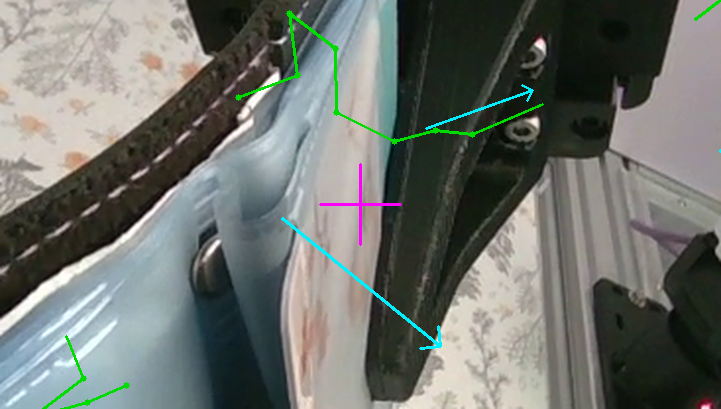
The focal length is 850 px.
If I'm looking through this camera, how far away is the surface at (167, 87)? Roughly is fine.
~25in
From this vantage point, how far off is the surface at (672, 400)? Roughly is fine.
~24in
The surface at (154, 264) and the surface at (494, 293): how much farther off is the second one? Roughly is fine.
~23in
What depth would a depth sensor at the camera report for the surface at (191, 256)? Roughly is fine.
~3in
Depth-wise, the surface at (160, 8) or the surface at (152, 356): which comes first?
The surface at (152, 356)
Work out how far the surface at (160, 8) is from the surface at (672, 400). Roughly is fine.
~20in
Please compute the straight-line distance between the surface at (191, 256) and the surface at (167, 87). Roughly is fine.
~23in
